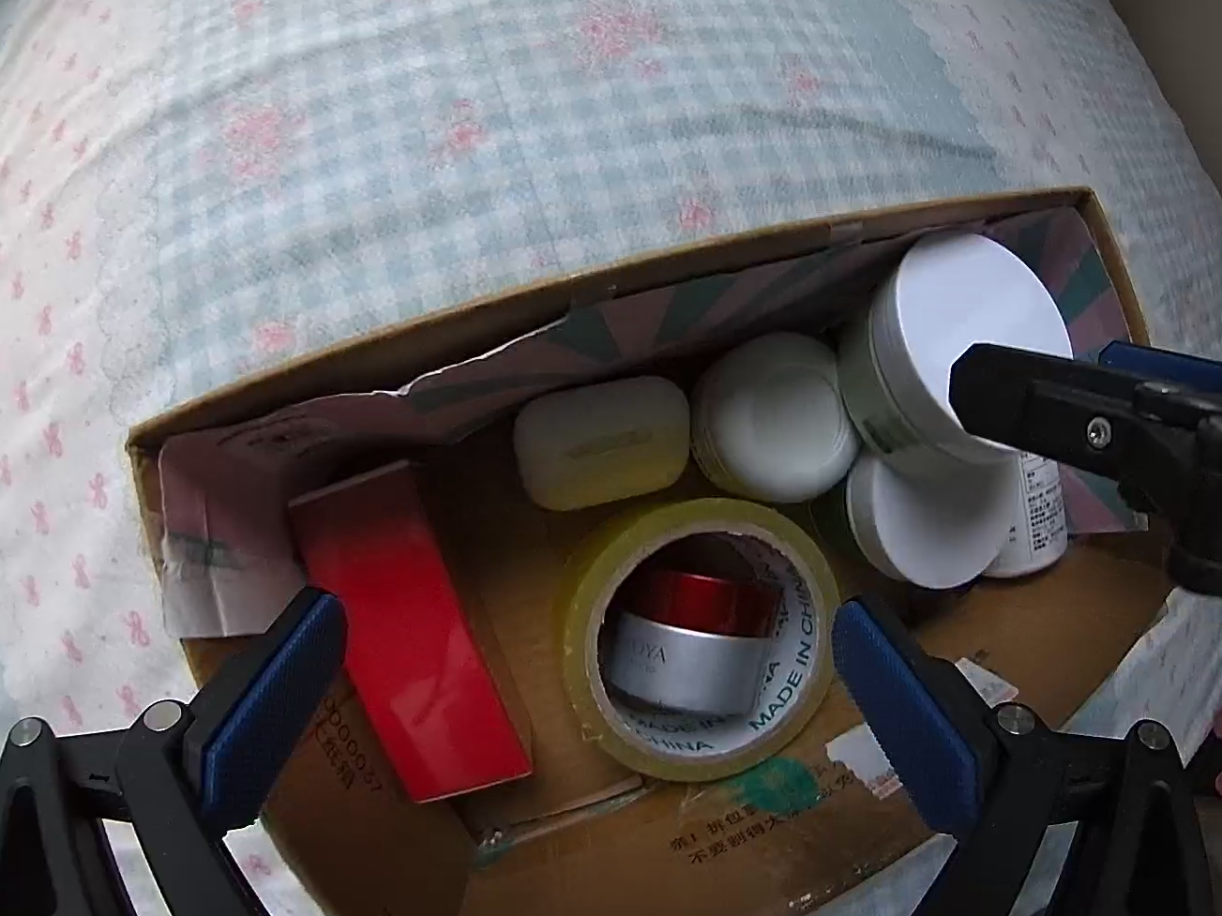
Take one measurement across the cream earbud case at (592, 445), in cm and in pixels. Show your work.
Physical size ≈ 5.8 cm
Edge pixels: (517, 461), (690, 426)
Size in pixels = √((690 - 517)² + (461 - 426)²) = 177 px
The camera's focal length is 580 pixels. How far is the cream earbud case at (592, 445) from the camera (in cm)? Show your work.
Distance from the camera = focal length · physical size / size in pixels = 580 · 5.8 / 177 = 19.0 cm
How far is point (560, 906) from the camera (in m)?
0.13
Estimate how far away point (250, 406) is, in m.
0.11
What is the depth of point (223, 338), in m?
0.19
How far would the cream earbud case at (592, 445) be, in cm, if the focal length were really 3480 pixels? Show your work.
Distance from the camera = focal length · physical size / size in pixels = 3480 · 5.8 / 177 = 114.0 cm
